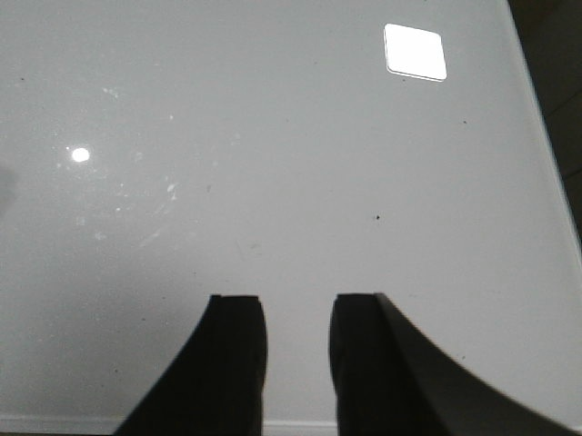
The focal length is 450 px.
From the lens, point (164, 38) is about 43.7 centimetres away.
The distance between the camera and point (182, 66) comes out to 42.7 centimetres.
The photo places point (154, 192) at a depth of 36.4 centimetres.
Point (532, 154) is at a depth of 47.7 centimetres.
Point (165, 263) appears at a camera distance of 34.1 centimetres.
